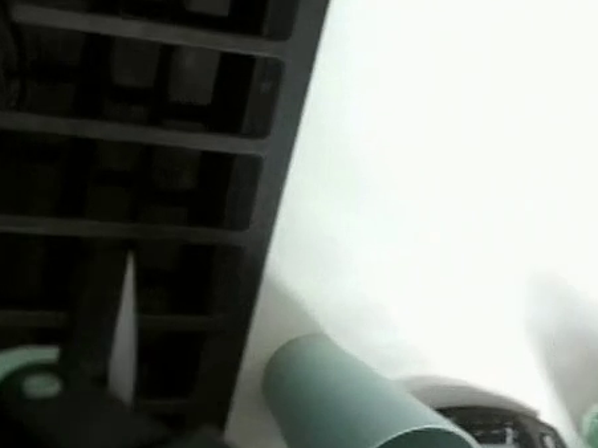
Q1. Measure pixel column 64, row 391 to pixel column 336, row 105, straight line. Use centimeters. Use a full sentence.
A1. The vector from pixel column 64, row 391 to pixel column 336, row 105 has a length of 44.6cm.

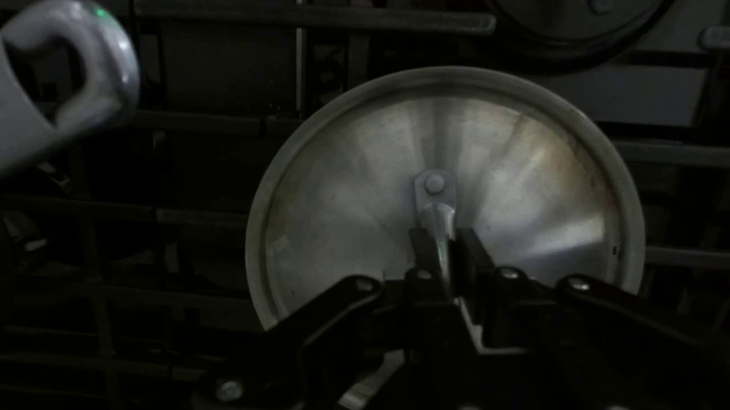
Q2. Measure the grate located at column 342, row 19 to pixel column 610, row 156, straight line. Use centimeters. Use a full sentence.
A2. The vector from the grate located at column 342, row 19 to pixel column 610, row 156 has a length of 13.2cm.

